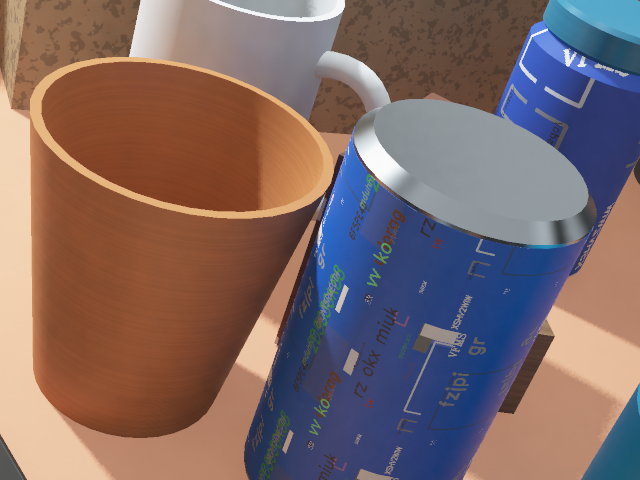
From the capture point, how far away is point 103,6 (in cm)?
44.2

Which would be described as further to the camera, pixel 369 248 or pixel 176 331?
pixel 176 331

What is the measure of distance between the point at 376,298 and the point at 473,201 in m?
0.035

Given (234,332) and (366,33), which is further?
(366,33)

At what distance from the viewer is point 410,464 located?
278mm

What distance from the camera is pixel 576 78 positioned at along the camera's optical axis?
408 mm

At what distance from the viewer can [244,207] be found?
33.6 cm

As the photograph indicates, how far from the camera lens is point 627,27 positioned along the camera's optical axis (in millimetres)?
405

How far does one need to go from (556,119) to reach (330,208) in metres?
0.180

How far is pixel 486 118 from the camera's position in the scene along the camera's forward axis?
284 millimetres

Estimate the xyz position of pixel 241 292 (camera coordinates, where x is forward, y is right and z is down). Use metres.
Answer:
(0.285, -0.022, 0.015)

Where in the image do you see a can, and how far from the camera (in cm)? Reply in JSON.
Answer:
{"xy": [418, 296], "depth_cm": 24.9}

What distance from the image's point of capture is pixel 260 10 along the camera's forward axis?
422 mm

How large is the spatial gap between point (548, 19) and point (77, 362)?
23.9 cm

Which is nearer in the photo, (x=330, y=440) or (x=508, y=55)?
(x=330, y=440)

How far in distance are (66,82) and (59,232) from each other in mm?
51

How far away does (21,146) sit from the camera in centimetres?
43.3

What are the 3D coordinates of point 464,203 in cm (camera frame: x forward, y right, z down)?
(23.9, 3.4, -0.8)
